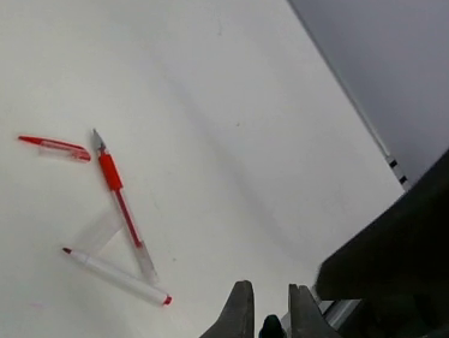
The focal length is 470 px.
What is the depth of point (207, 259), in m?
0.415
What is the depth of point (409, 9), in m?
0.673
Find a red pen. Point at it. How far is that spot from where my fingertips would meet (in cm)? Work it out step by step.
Where the fingertips would meet: at (279, 298), depth ~ 14.9 cm
Red pen: at (106, 160), depth ~ 37.5 cm
Ahead = object depth - fingertip depth = 37.5 - 14.9 = 22.6 cm
Right of the fingertips ~ -14.2 cm
Down from the fingertips ~ -8.1 cm
Total distance = sqrt(ahead**2 + right**2 + down**2) = sqrt(22.6**2 + (-14.2)**2 + (-8.1)**2) = 27.9 cm
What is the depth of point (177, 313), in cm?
37.7
